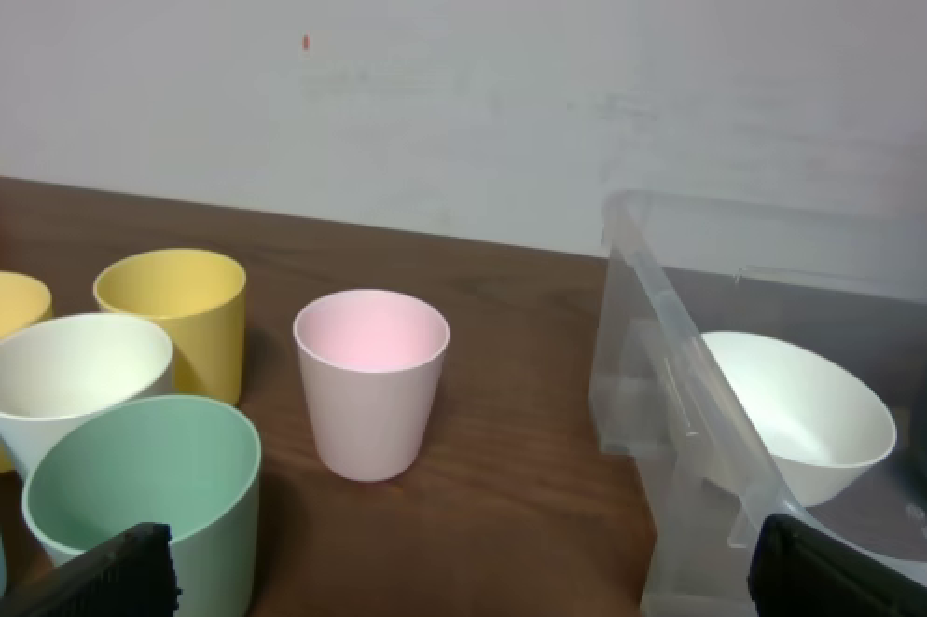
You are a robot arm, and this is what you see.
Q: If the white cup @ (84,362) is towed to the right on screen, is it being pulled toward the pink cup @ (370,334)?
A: Yes
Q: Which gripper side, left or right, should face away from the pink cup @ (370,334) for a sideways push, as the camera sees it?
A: Right
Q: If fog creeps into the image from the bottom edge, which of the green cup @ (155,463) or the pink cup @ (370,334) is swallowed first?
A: The green cup
